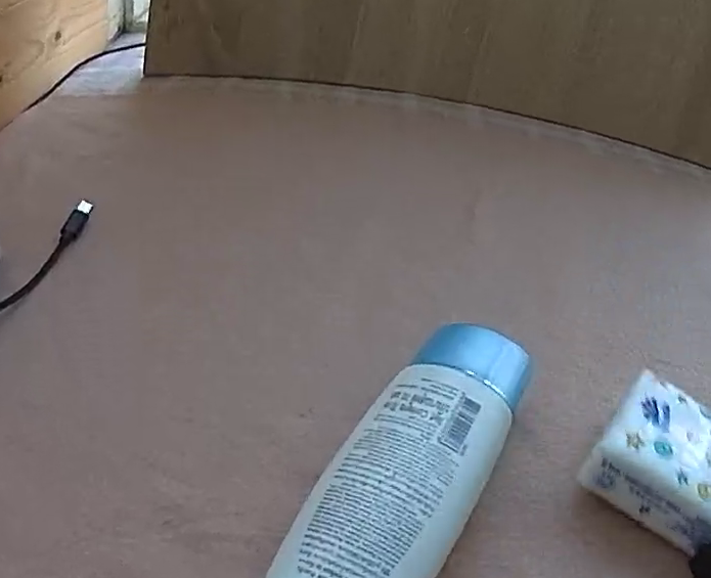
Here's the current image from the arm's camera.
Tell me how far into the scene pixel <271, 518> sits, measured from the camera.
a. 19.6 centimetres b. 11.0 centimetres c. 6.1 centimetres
a
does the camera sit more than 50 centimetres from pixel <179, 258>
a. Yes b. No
b
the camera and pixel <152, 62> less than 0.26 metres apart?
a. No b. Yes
a
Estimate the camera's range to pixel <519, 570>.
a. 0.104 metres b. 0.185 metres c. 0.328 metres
b
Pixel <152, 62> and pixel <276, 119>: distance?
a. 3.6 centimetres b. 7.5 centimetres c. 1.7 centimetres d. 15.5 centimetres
d
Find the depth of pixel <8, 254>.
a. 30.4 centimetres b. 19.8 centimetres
a
